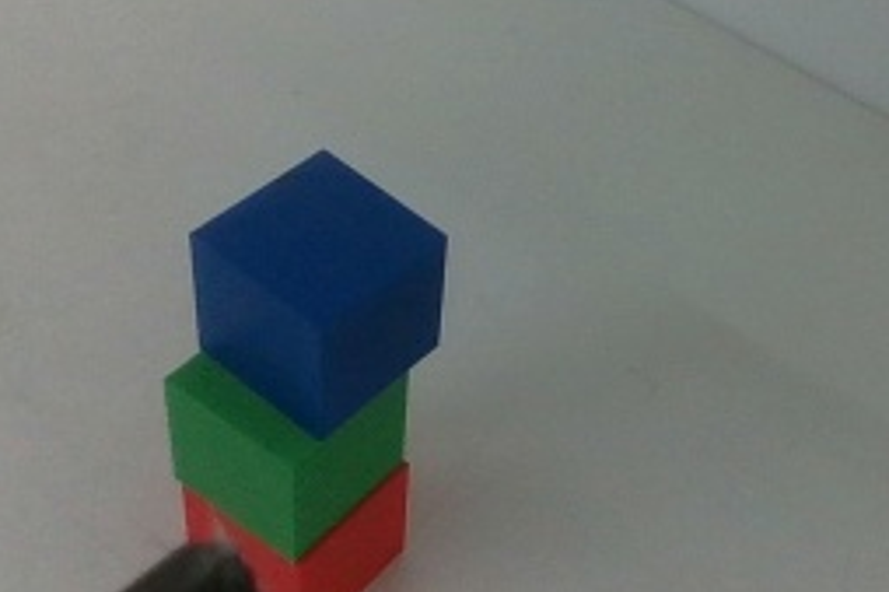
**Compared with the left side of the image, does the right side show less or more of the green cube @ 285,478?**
Less.

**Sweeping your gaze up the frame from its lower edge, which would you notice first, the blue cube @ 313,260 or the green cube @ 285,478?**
The green cube.

